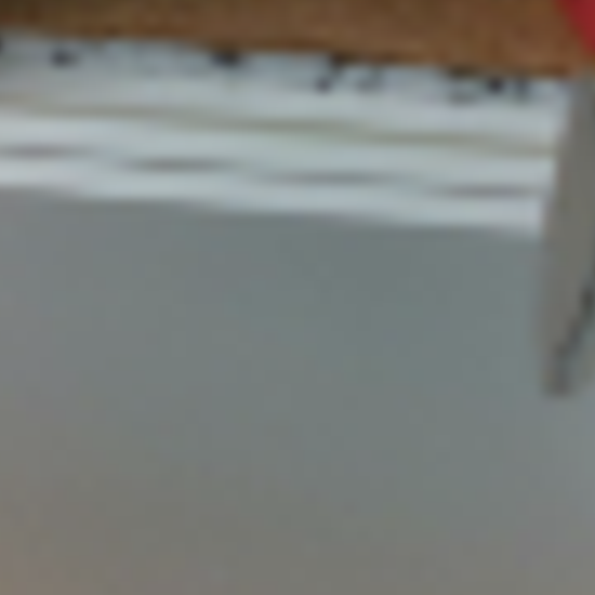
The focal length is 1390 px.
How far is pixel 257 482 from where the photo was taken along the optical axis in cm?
41.5

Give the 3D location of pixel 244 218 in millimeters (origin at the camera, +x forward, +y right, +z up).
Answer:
(334, -13, 19)

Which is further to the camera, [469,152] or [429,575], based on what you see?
[429,575]

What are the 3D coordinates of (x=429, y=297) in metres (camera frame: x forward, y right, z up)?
(0.350, 0.033, 0.000)

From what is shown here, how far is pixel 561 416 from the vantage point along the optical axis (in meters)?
0.383

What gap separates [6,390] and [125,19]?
110 mm

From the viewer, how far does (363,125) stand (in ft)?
1.155

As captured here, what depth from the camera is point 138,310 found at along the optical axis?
361 millimetres

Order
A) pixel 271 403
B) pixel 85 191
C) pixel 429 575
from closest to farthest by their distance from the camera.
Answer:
1. pixel 85 191
2. pixel 271 403
3. pixel 429 575

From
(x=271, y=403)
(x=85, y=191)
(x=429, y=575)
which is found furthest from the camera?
(x=429, y=575)

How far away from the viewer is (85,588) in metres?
0.465

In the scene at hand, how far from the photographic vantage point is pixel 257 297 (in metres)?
0.354

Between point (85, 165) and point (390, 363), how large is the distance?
0.097 meters

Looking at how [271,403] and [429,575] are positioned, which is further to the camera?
[429,575]

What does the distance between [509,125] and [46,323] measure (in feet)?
0.430

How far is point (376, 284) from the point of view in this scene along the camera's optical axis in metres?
0.348

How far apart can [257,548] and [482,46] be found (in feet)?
0.581

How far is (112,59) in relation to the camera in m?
0.355

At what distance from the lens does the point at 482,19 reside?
0.367 m

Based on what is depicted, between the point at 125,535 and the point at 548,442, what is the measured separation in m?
0.139

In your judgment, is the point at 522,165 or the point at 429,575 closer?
the point at 522,165

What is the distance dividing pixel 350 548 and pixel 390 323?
10.8 cm

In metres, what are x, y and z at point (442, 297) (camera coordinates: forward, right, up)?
(0.350, 0.037, 0.000)
